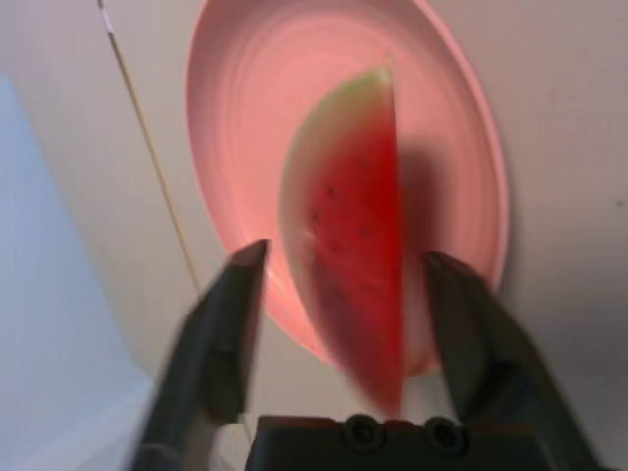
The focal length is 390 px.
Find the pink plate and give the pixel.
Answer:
(244, 119)

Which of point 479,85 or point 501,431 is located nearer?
point 501,431

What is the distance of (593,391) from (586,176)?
2.96 inches

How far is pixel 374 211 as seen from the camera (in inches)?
4.37

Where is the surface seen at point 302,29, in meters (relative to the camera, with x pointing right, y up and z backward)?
(-0.004, 0.086, -0.158)

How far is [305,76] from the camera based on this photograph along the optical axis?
0.166 meters

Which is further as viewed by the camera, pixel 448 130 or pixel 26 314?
pixel 26 314

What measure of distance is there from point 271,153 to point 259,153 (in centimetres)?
1.0

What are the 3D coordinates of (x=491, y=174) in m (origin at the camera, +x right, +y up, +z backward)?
(0.058, 0.021, -0.124)

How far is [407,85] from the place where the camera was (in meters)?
0.135

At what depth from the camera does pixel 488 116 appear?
0.388ft

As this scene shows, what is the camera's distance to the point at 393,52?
0.134 m

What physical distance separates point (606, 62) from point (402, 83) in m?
0.059

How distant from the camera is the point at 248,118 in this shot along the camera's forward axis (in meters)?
0.205

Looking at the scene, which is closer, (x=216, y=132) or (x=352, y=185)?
(x=352, y=185)

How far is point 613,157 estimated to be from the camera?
0.332 feet

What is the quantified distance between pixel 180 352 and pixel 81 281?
2.373 feet

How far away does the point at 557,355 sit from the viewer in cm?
13.5
